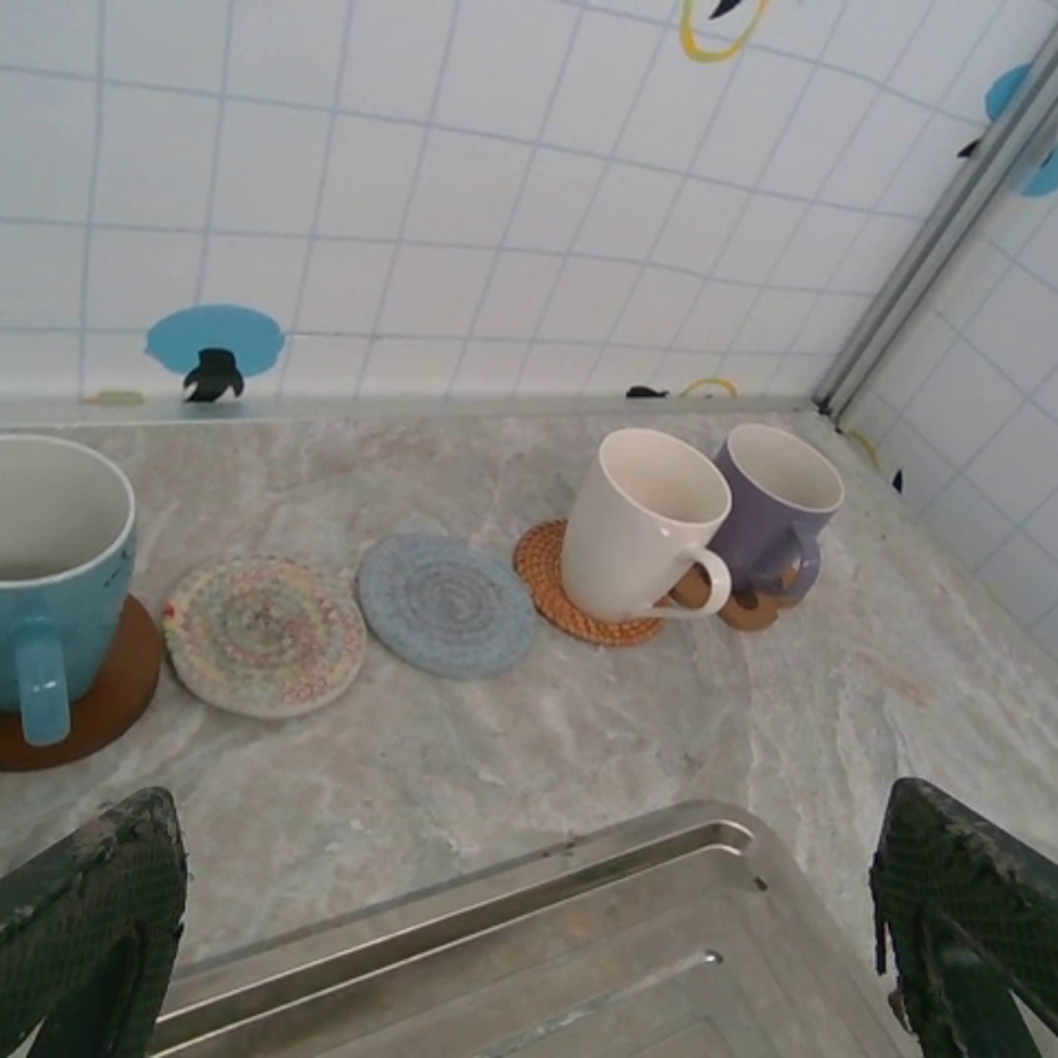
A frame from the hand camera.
Q: To push the cup toward the purple mug, should I put my hand on the left or right side of the cup, as seen from the camera?
A: Left
Q: For the cup to come late in a sideways sweep across the picture, which side should the sweep start on, right or left?
A: Right
Q: Which direction should the purple mug be pushed, toward the camera or away from the camera, so it ends up the same distance from the lens as the cup?
A: Toward the camera
Q: Using a depth slice that isolates whichever of the cup and the purple mug is nearer, would the slice contain the purple mug?
A: No
Q: To move the purple mug farther from the frame's centre, would a left or right pan of the camera help?
A: Left
